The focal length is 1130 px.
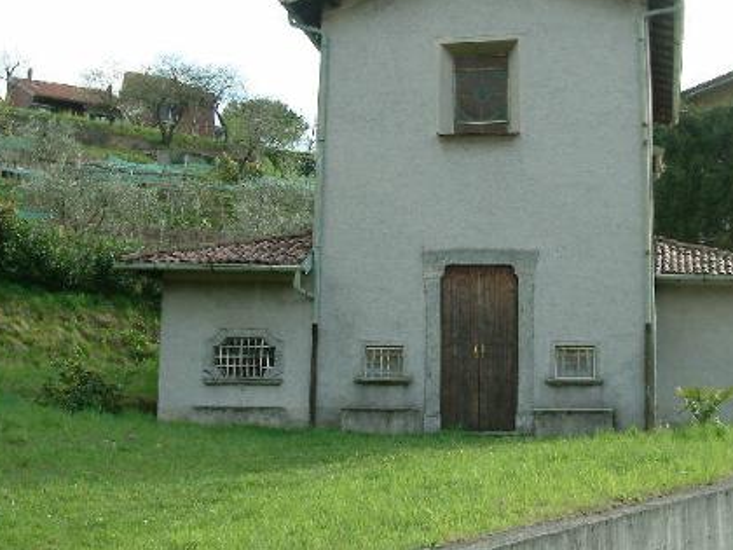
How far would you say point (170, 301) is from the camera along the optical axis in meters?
17.8

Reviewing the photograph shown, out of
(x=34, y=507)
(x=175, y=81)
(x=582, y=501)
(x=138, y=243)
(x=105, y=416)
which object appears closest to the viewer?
(x=582, y=501)

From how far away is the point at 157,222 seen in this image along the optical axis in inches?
1314

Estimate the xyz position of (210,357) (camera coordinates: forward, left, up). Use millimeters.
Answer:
(17552, 2408, -1263)

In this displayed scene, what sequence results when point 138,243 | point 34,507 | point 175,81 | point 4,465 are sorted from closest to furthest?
point 34,507 → point 4,465 → point 138,243 → point 175,81

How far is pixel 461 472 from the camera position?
996 cm

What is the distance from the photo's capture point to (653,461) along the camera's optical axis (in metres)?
10.0

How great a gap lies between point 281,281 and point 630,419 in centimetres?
566

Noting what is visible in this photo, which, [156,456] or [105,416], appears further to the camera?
[105,416]

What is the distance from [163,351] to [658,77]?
9.90 m

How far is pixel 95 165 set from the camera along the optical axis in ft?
134

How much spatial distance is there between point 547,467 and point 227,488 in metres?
3.05

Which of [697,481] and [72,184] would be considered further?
[72,184]

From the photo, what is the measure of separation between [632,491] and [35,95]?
2668 inches

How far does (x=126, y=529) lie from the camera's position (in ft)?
29.0

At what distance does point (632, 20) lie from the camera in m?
17.2

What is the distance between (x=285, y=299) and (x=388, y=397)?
2.21 m

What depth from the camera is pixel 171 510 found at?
9.67m

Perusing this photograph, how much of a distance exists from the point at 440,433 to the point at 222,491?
6.38m

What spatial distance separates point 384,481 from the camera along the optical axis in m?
9.84

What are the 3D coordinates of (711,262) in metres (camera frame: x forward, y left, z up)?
(18.43, -5.64, 0.20)

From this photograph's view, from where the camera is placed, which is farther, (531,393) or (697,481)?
(531,393)

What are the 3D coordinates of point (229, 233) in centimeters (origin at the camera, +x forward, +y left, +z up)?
(3416, 412, 126)
